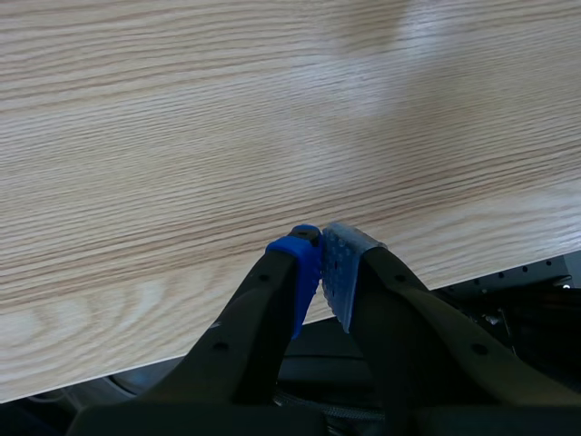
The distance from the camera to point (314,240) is 0.12 metres.
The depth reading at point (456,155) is 0.17 metres.
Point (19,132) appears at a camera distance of 0.16 metres.
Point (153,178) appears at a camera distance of 0.16 metres.
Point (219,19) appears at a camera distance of 0.17 metres.
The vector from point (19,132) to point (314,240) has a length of 0.14 metres.
